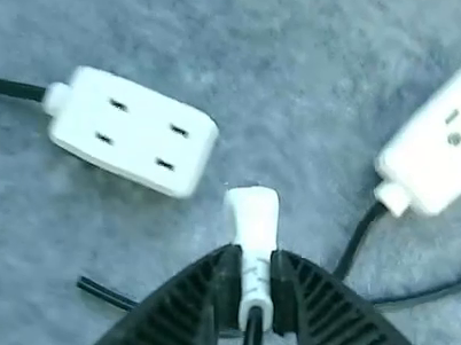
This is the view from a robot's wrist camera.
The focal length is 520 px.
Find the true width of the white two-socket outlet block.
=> 0.030 m
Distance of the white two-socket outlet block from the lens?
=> 0.172 m
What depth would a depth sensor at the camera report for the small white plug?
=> 0.139 m
